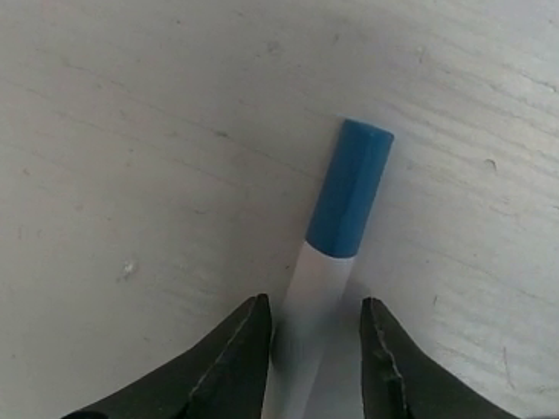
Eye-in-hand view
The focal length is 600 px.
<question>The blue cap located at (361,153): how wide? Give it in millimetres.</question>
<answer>It's about 12 mm across.</answer>
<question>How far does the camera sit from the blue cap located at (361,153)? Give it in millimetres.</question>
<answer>Around 136 mm.</answer>
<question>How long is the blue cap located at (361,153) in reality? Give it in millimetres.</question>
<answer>Probably 31 mm.</answer>
